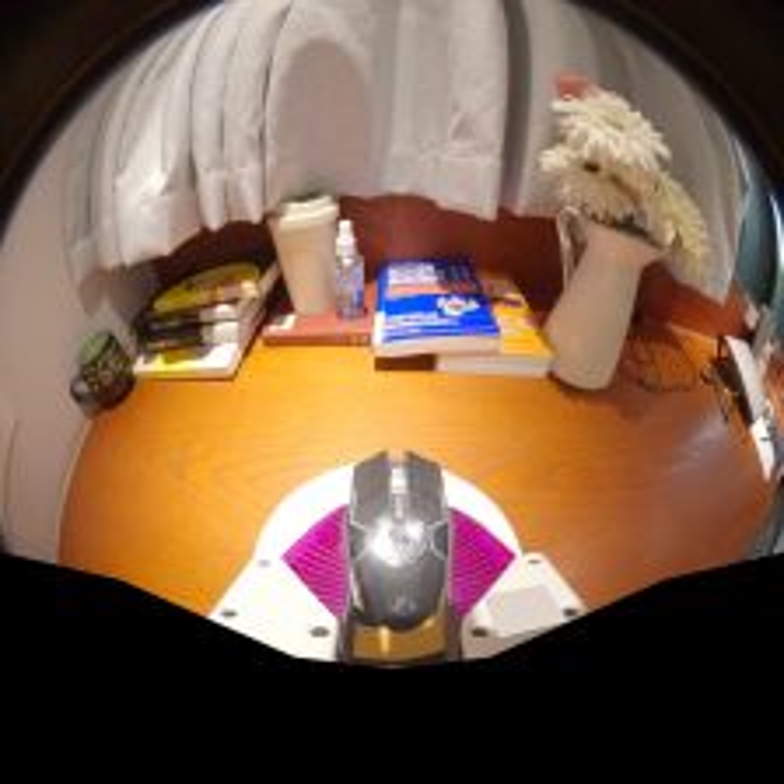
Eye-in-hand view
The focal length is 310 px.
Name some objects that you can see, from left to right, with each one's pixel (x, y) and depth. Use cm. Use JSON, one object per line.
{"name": "yellow book", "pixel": [236, 281], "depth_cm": 36.2}
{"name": "red book", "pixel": [285, 327], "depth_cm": 40.3}
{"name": "white travel cup", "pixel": [302, 229], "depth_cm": 31.4}
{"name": "clear spray bottle", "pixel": [348, 281], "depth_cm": 35.6}
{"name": "blue book", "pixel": [425, 306], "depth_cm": 37.9}
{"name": "yellow book", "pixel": [523, 351], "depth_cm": 34.7}
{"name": "white pitcher vase", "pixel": [586, 330], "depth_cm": 31.3}
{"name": "white flower", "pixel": [586, 187], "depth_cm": 18.3}

